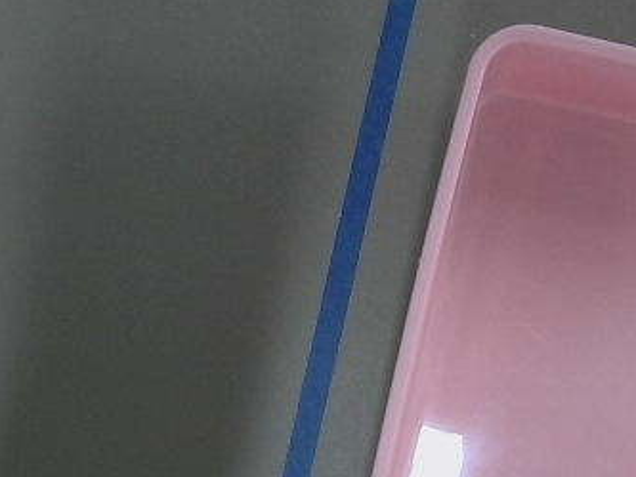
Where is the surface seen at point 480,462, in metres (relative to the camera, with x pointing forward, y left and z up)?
(0.325, -0.059, -0.081)

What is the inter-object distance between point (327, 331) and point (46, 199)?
0.114 meters

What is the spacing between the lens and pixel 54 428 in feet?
1.130

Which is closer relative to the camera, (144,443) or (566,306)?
(566,306)

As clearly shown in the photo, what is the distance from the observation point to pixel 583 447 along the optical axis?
32.1 cm

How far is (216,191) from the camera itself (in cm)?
32.9

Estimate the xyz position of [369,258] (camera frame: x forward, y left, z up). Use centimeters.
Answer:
(32.5, -1.9, -0.7)

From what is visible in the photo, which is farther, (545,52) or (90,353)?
(90,353)

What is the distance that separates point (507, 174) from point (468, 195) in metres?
0.016

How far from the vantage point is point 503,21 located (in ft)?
1.020

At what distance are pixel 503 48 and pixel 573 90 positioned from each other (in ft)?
0.240

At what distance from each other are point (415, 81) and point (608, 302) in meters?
0.106

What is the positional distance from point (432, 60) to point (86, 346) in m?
0.165

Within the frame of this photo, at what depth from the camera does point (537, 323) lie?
0.318 meters

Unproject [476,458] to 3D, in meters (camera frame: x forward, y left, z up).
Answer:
(0.325, -0.058, -0.080)

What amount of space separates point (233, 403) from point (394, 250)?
82 millimetres

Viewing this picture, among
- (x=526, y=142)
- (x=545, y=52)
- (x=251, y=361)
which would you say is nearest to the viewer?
(x=545, y=52)

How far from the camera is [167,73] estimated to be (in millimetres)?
326

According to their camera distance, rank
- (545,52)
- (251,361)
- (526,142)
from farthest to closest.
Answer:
(251,361) > (526,142) > (545,52)

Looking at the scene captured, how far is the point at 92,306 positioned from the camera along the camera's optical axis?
0.338 m

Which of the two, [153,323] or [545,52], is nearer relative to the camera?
[545,52]

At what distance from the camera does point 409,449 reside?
0.327 m

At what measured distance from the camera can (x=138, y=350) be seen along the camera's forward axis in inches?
13.31
